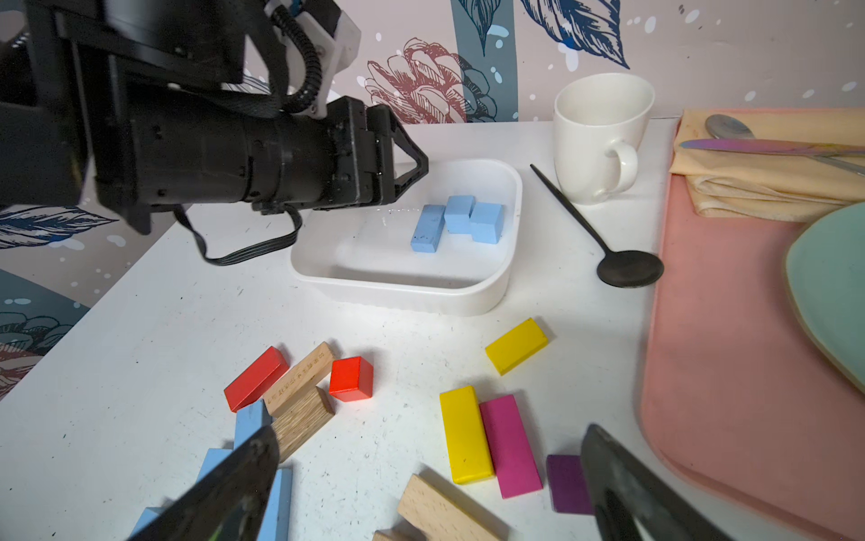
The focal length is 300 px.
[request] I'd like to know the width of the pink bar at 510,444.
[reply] 2.9cm
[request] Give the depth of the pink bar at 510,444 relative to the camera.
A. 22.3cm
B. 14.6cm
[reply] A
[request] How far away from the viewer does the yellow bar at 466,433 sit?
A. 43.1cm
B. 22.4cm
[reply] B
